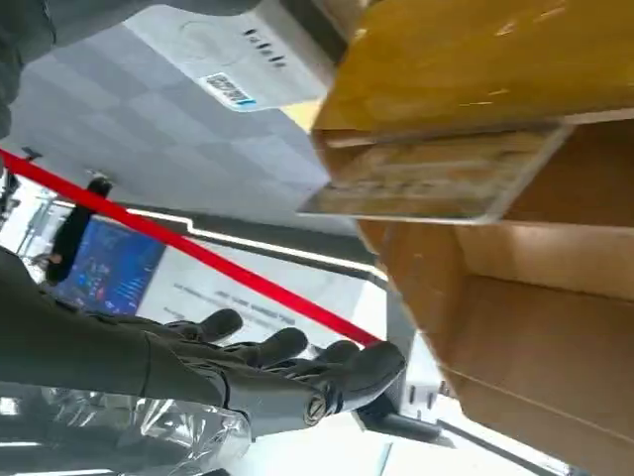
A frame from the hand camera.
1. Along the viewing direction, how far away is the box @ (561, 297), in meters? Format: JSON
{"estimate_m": 0.199}
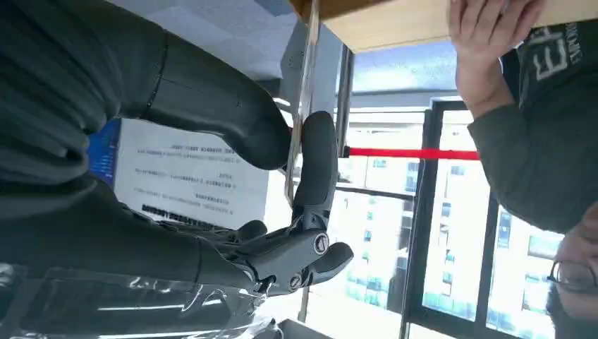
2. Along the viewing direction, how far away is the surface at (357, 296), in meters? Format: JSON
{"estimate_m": 3.801}
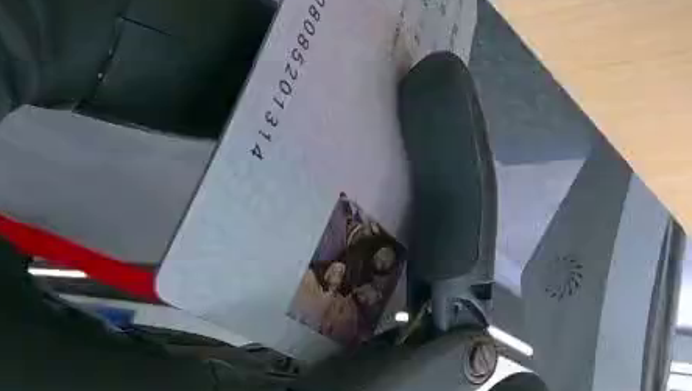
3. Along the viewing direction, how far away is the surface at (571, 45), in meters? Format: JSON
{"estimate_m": 0.252}
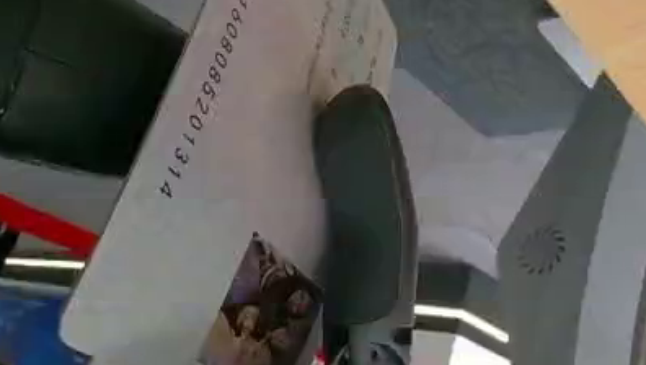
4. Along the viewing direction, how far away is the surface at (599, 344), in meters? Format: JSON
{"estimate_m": 1.171}
